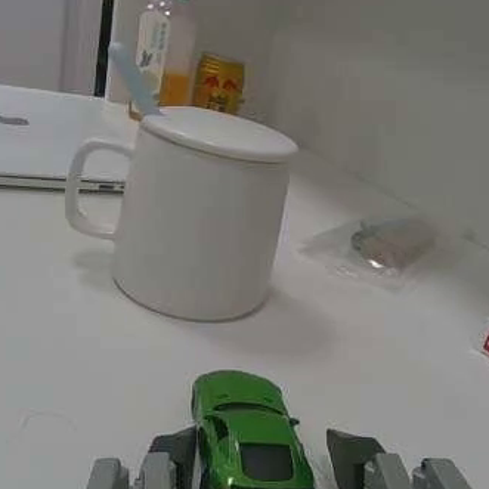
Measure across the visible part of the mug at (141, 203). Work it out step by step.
Physical size ≈ 11.8 cm
Endpoints: (67, 189), (280, 231)
Size in pixels = sqrt((280 - 67)^2 + (231 - 189)^2) = 217 px
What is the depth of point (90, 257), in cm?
35.4
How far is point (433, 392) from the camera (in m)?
0.302
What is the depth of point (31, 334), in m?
0.270
